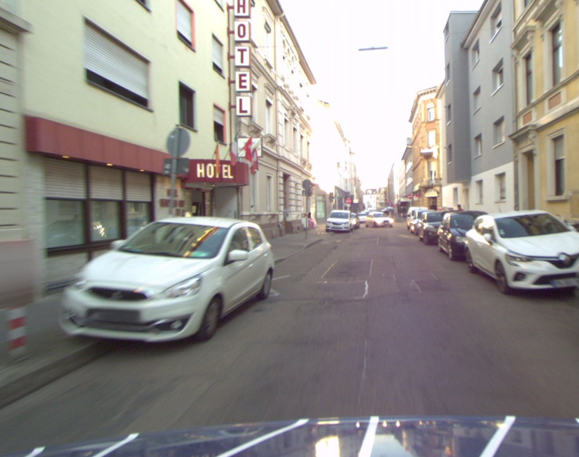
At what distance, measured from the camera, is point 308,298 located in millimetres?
8127

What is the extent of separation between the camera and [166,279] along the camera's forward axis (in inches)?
208

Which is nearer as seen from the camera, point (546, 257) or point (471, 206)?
point (546, 257)

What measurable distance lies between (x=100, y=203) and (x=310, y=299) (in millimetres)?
5152

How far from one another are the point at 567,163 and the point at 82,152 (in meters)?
12.7

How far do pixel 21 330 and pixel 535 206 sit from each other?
53.0 feet

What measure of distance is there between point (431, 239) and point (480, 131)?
28.6ft

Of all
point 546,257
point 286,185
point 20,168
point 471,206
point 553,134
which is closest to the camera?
point 546,257

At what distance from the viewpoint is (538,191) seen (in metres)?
13.2

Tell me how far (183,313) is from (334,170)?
49.1 meters

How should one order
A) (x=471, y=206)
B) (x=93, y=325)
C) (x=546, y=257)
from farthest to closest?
(x=471, y=206) > (x=546, y=257) > (x=93, y=325)

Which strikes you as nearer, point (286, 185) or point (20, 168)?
point (20, 168)

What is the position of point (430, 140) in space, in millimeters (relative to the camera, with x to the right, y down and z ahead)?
(18025, -11219, 48184)

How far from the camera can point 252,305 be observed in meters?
7.11

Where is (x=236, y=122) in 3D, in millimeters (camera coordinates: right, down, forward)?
(-2039, -4538, 17863)

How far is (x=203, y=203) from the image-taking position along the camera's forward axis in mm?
14802

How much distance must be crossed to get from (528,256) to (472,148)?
762 inches

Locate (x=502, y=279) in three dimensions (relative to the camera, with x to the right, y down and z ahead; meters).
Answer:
(3.74, 0.91, 6.43)

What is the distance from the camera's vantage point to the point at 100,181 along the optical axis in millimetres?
9816

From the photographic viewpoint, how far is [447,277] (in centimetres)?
933

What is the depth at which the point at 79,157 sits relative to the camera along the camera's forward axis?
865cm

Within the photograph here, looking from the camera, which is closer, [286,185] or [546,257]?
[546,257]

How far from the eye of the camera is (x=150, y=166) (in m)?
11.0
